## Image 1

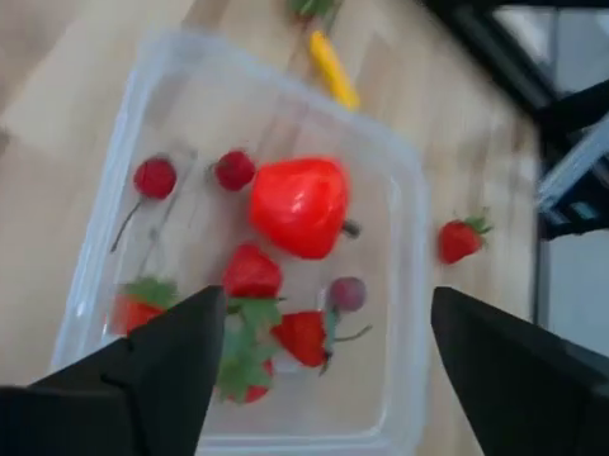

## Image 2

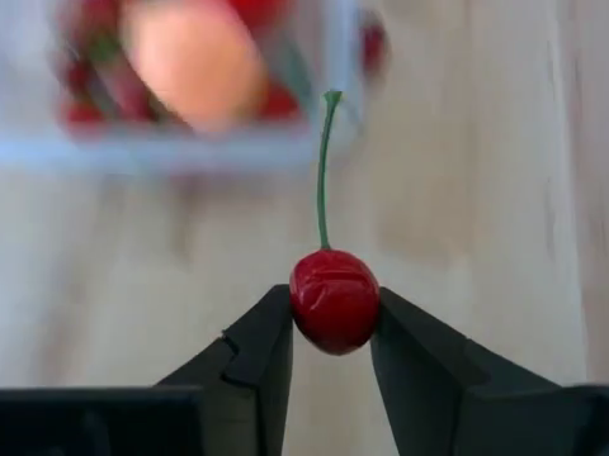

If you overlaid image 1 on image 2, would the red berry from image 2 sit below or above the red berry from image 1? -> Below.
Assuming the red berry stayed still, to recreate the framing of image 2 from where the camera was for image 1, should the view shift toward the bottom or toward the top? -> Toward the top.
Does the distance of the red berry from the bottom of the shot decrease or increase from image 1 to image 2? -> Decrease.
